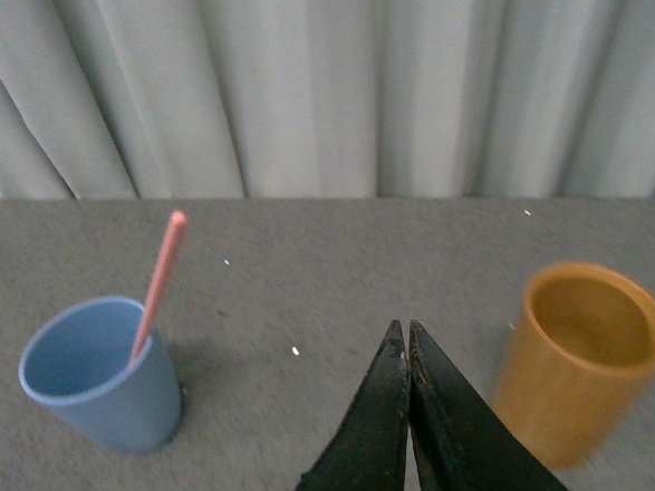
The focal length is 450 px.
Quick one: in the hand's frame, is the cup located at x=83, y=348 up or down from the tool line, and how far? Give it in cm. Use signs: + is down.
15.6
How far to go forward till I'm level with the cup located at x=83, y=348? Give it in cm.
14.9
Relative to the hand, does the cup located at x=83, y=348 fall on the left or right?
left
